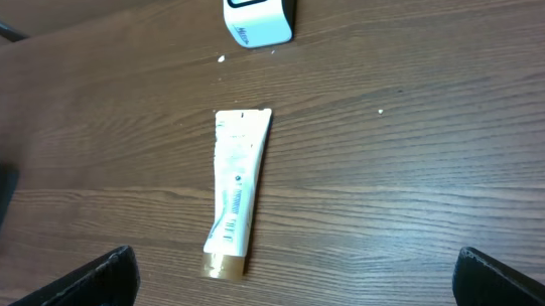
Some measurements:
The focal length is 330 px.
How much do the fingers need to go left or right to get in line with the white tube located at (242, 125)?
left: 2.8 inches
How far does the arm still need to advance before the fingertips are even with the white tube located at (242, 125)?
13.2 inches
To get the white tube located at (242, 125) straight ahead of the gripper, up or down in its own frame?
down
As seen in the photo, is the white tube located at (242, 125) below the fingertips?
no
